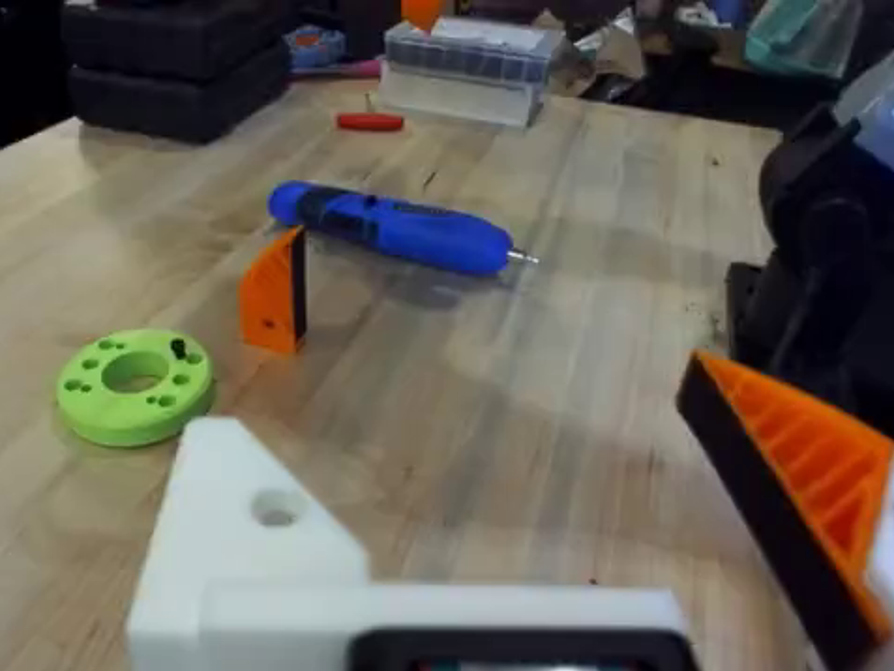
Q: Looking at this picture, how long is the screwdriver at column 448, row 240 in cm?
A: 22.9 cm.
Q: The lime-green disc at column 135, row 381 from the screwdriver at column 448, row 240, distance in cm?
A: 24.8 cm.
Q: For a two-finger grasp, how wide is the screwdriver at column 448, row 240 in cm?
A: 4.1 cm.
Q: Check which of the screwdriver at column 448, row 240 and the lime-green disc at column 135, row 381 is farther from the camera.
A: The screwdriver.
Q: How wide is the lime-green disc at column 135, row 381 where the fingers would close on it in cm?
A: 8.8 cm.
